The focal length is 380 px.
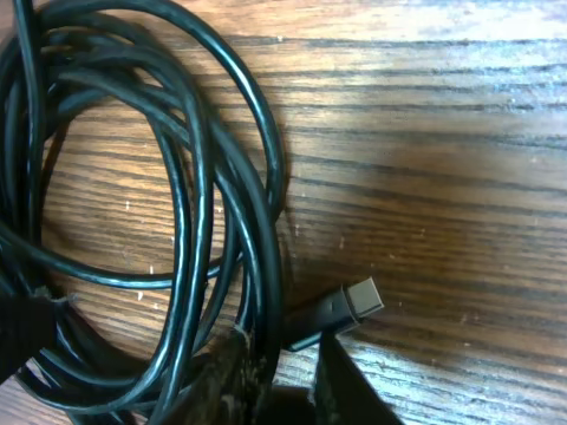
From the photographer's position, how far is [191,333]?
0.109 metres

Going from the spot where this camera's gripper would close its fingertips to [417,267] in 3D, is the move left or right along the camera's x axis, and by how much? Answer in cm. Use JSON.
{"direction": "right", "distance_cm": 3.2}

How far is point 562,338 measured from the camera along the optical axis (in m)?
0.087

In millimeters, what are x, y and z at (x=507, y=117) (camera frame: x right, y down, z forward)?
(50, -21, 84)

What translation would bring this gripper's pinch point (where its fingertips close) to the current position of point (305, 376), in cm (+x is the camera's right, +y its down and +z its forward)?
(0.5, 1.4, 1.7)

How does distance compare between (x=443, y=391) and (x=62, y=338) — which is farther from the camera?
(x=62, y=338)

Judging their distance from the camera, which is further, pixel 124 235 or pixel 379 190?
pixel 124 235

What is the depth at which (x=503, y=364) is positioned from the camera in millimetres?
92

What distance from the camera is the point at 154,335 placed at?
0.428ft

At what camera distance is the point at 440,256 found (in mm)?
94

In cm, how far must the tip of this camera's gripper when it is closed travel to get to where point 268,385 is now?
1.9

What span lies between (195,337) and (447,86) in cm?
9.4

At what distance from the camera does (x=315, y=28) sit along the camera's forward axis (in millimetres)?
97

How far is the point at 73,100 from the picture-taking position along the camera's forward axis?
0.406 ft

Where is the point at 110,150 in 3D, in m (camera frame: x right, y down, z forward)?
(-0.056, -0.020, 0.126)

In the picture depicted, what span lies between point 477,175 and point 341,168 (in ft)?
0.106

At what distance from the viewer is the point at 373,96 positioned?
0.094m

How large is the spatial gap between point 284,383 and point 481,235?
7.0 cm

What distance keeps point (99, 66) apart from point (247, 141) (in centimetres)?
5.2

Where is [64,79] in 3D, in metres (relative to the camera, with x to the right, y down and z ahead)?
(-0.068, -0.042, 0.120)

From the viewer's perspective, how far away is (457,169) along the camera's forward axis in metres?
0.090

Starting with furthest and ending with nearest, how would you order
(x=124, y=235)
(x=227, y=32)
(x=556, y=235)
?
1. (x=124, y=235)
2. (x=227, y=32)
3. (x=556, y=235)

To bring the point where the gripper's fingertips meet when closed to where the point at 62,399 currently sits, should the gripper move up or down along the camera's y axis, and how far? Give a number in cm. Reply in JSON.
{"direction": "down", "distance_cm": 3.2}

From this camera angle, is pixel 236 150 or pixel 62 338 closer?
pixel 236 150

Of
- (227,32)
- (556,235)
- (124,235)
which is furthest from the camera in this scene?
(124,235)

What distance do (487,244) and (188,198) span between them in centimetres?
8.0

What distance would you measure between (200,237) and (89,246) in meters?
0.056
